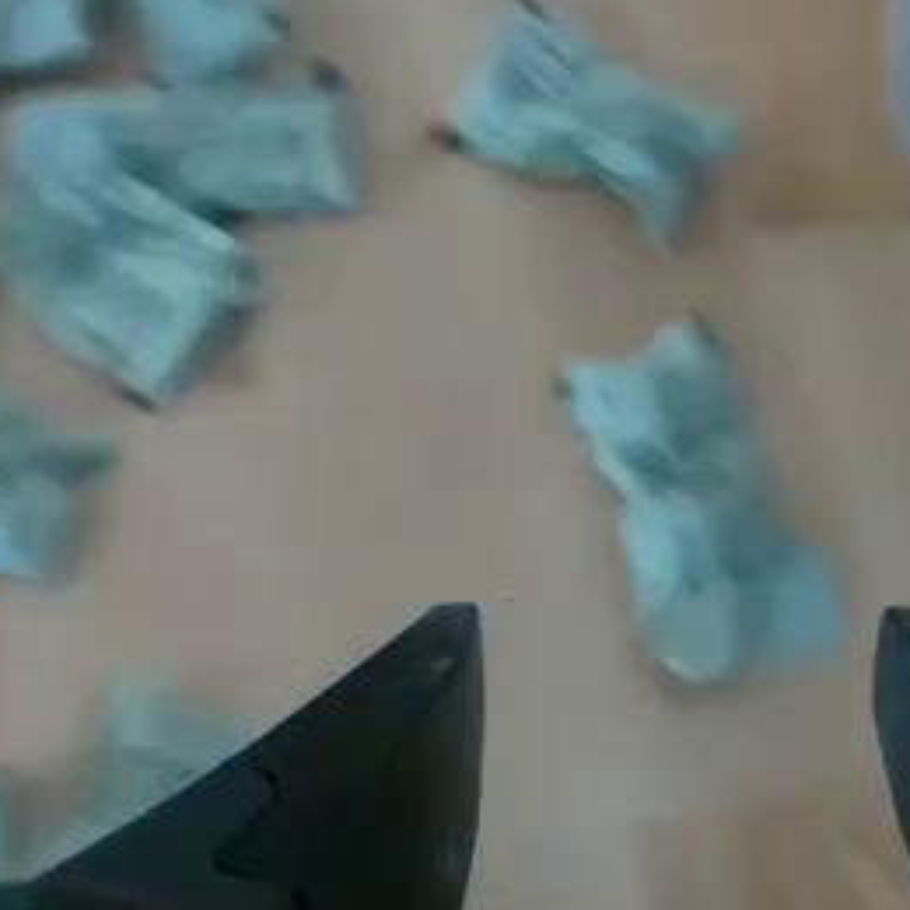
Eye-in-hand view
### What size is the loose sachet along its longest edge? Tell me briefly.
The true length of the loose sachet, not its pixel size, is 5.2cm.

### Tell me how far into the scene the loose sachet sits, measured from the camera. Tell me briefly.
Measured from the camera, the loose sachet is 16.9cm away.

